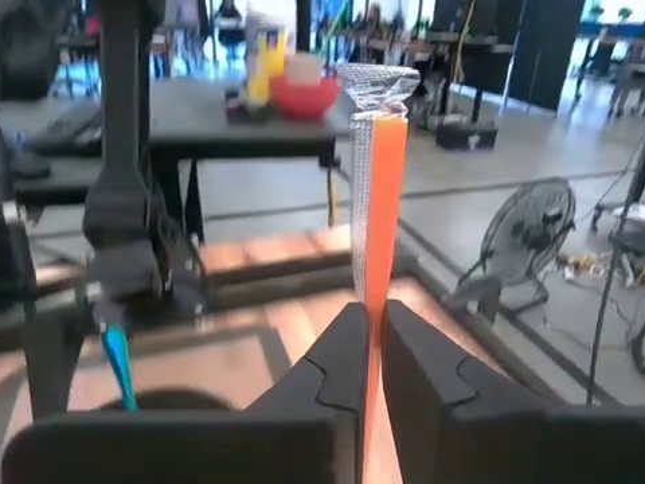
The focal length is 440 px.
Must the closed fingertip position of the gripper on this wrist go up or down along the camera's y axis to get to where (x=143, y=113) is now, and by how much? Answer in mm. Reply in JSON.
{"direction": "up", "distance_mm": 153}

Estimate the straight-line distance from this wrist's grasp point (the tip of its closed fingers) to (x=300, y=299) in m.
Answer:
0.49

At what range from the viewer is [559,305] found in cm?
202.1

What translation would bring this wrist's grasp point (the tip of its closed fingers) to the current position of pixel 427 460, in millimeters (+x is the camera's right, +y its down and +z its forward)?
(4, 16, -38)

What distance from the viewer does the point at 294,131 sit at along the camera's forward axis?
2.714 feet

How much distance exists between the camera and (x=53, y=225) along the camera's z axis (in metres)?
0.74

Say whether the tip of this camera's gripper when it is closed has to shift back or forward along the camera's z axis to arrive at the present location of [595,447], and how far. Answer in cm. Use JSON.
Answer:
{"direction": "back", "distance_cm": 7.3}

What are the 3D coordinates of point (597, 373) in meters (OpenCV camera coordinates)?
(1.038, 0.494, 1.606)

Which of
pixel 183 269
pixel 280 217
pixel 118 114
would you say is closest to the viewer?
pixel 118 114

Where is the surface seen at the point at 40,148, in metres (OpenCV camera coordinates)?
(-0.525, -0.174, 0.825)

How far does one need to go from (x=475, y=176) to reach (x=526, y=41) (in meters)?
2.14

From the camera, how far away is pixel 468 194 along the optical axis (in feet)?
10.46

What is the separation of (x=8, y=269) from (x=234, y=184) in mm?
2964

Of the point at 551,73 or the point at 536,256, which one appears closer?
the point at 536,256

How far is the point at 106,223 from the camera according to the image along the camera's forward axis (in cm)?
45.4

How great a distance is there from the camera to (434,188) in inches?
128.61

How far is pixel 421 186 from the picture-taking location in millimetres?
3287

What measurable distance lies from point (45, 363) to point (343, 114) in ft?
2.61

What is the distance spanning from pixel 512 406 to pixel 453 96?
5.21 metres

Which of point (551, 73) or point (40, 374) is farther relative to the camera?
point (551, 73)

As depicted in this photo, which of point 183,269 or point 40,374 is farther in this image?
point 183,269

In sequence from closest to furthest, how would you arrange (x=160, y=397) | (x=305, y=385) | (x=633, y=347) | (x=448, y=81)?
(x=305, y=385), (x=160, y=397), (x=633, y=347), (x=448, y=81)

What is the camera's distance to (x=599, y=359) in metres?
1.67

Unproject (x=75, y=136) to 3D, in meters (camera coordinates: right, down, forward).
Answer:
(-0.484, -0.207, 0.869)

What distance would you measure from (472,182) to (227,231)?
78.22 inches

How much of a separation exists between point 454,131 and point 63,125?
380.7 cm

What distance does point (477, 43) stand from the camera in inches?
172.00
